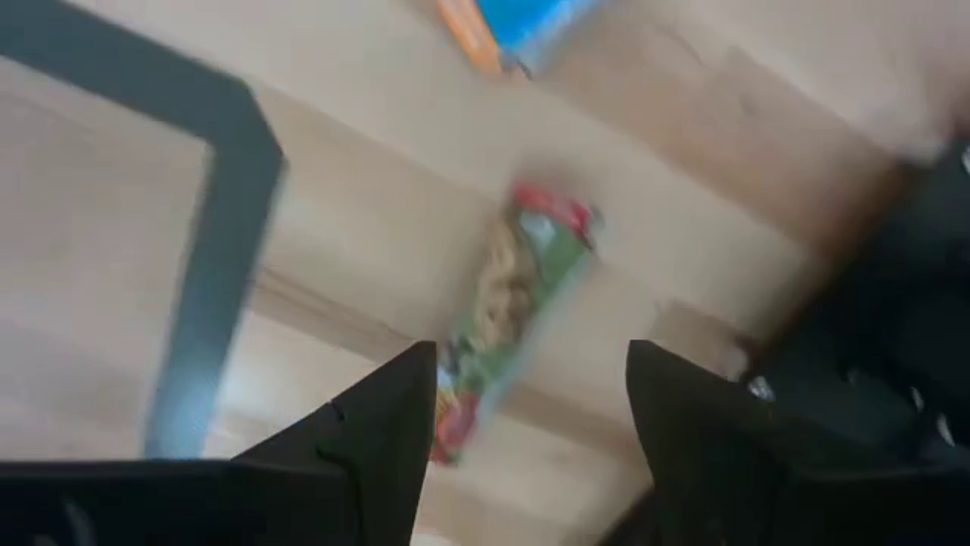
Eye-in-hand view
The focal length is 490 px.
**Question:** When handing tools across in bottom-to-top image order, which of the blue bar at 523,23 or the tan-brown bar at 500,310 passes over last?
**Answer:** The blue bar

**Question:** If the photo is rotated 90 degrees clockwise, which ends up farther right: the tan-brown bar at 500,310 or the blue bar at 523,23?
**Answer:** The blue bar

